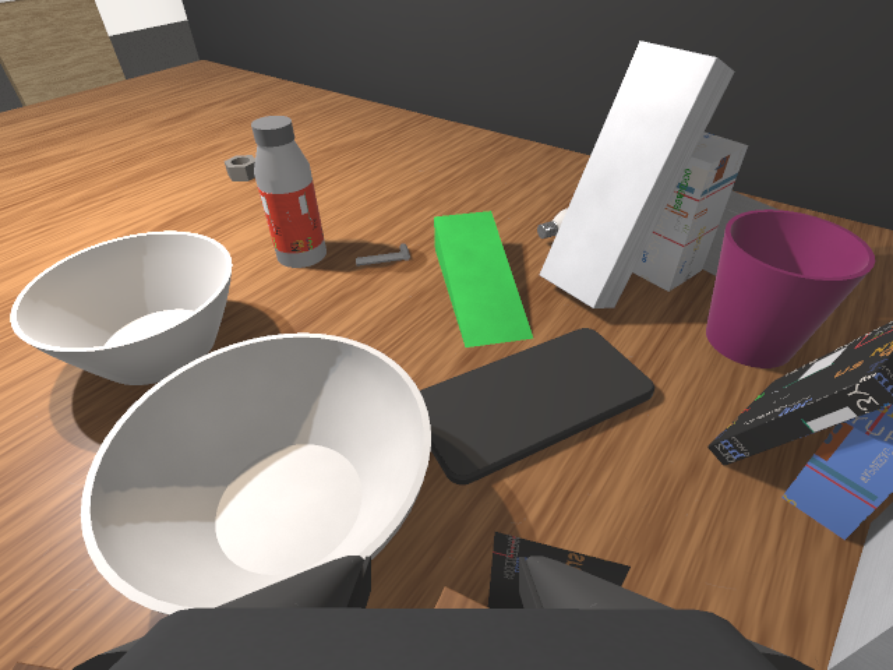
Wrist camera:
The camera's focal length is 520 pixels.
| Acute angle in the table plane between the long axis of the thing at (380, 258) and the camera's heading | 78 deg |
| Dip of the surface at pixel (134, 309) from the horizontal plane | 61 deg |
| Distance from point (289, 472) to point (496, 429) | 12.3 centimeters |
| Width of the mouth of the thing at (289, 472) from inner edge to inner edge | 15.1 centimeters |
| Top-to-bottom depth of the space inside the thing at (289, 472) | 5.4 centimeters |
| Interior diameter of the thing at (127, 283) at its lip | 12.7 centimeters |
